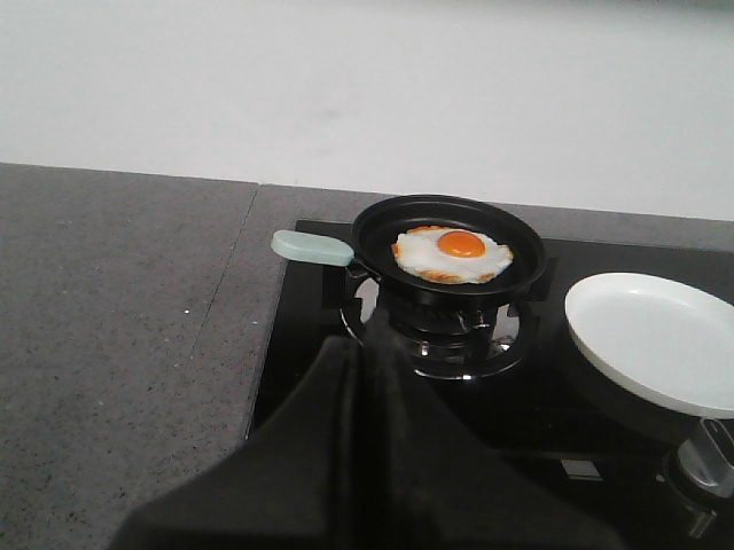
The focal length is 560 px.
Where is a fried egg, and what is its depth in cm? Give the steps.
Pixel: (434, 252)
Edge pixels: (393, 254), (512, 254)
Span in the image = 512 - 393 = 119 px
Physical span ≈ 10.3 cm
Depth = focal length * physical span / span in the image = 560 * 10.3 / 119 = 48.5 cm
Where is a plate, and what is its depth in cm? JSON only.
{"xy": [656, 335], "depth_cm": 51.6}
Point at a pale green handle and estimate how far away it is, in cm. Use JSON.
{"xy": [302, 246], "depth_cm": 39.8}
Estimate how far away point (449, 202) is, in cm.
54.6
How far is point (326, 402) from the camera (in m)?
0.09
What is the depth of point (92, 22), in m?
0.64
